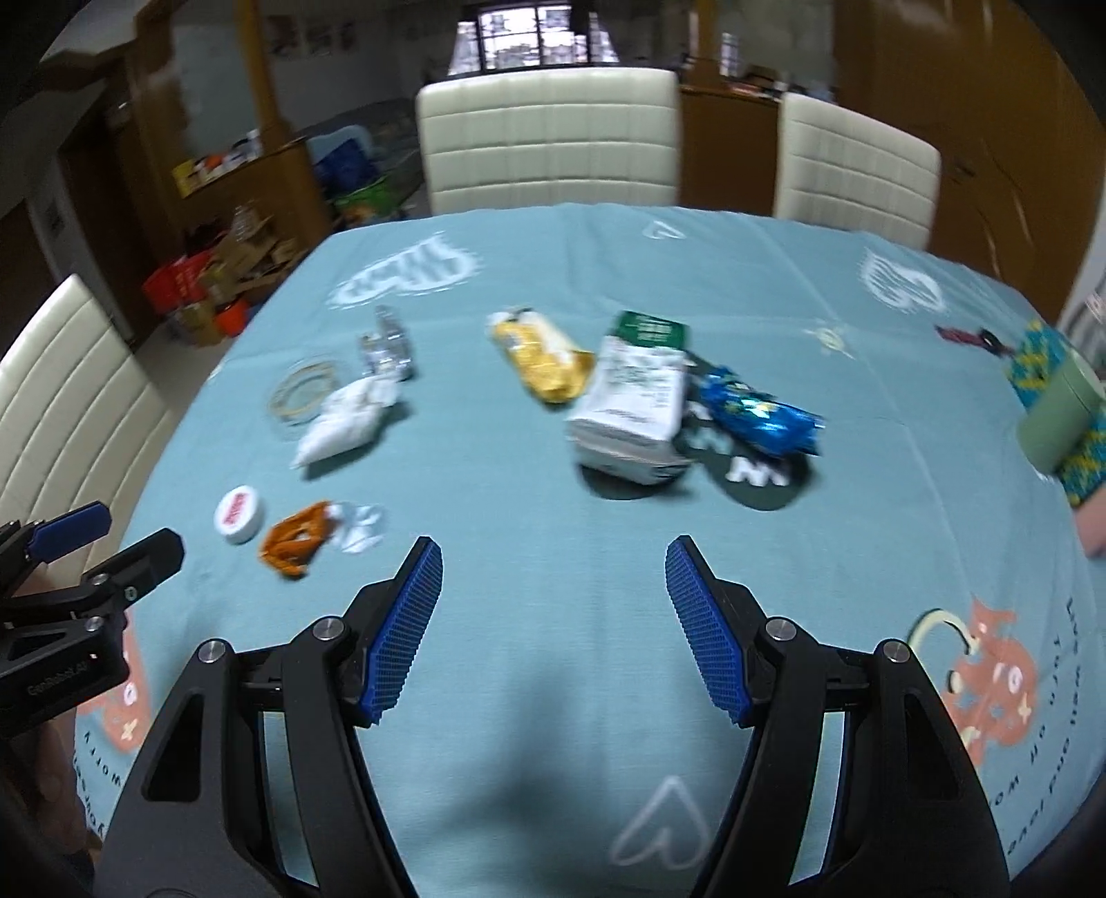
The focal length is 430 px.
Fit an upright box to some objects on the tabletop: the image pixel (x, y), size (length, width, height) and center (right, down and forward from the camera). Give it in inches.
orange crumpled wrapper: [292, 543], [1.9, 1.2, 0.7], [-5.9, 2.0, 8.4] in
white and green packet: [626, 421], [4.2, 2.3, 1.6], [2.0, -1.2, 9.7] in
blue foil wrapper: [773, 428], [3.3, 1.3, 1.6], [4.6, -0.7, 9.2] in

